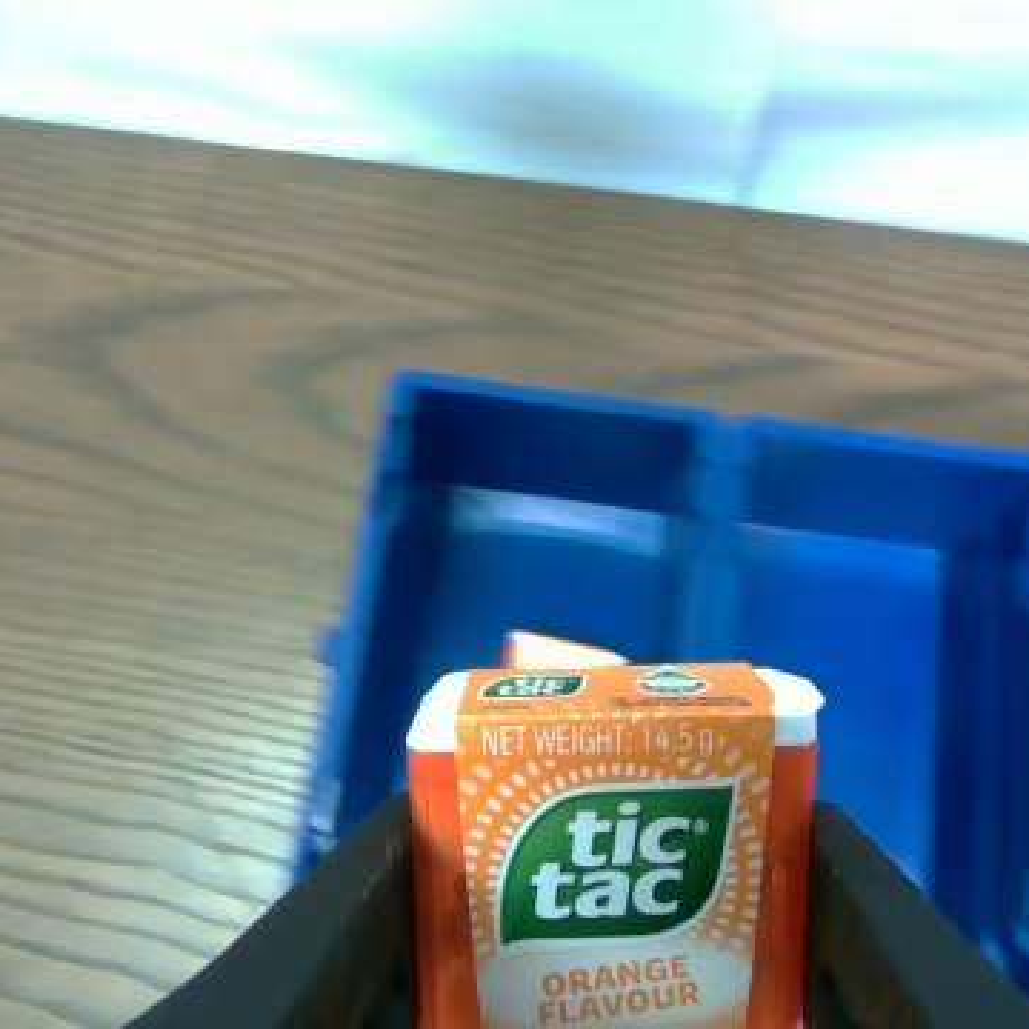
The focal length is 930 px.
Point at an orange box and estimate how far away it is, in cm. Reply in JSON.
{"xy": [610, 781], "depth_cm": 8.1}
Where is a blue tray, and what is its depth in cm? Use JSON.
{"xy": [978, 570], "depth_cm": 30.7}
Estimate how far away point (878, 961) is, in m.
0.07
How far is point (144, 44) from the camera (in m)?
0.34
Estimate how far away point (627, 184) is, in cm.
37.7
